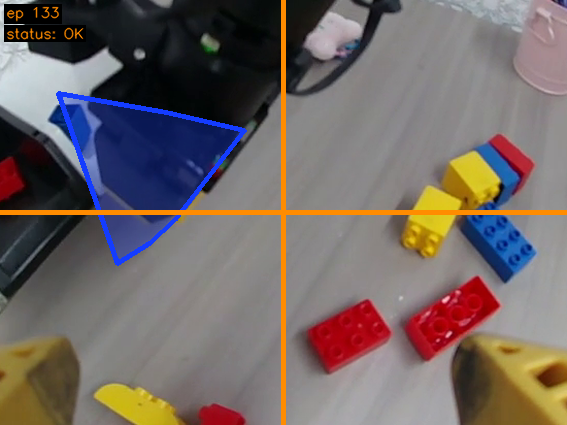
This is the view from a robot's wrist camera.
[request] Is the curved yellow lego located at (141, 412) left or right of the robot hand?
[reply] I'd say left.
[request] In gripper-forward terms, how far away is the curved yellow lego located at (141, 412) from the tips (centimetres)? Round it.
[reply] Looks like 7 cm.
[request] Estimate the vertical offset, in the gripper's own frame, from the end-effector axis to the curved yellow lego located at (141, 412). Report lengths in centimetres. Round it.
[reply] You need 16 cm down.
